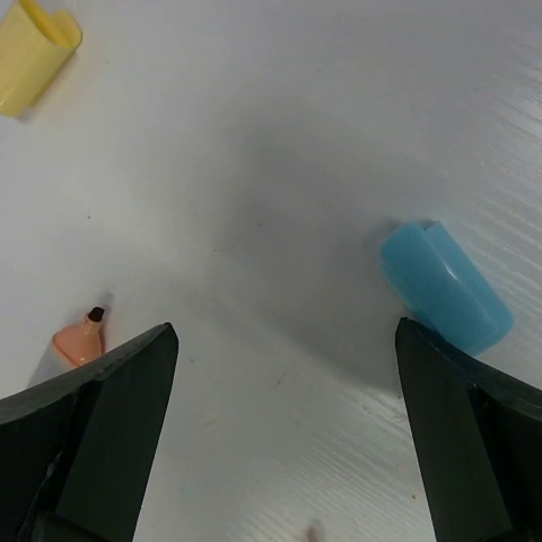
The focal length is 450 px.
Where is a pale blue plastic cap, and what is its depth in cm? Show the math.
Location: (443, 288)
Endpoints: (395, 230), (489, 347)
Size in pixels = √((489 − 395)² + (347 − 230)²) = 150 px
Physical size ≈ 4.4 cm
Depth = focal length × physical size ÷ size in pixels = 450 × 4.4 ÷ 150 = 13.2 cm
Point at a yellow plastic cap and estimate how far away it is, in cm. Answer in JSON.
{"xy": [24, 57], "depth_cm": 15.7}
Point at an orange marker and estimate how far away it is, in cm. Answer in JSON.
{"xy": [79, 339], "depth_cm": 18.9}
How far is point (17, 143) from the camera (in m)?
0.186
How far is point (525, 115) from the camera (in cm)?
12.4
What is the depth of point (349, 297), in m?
0.152
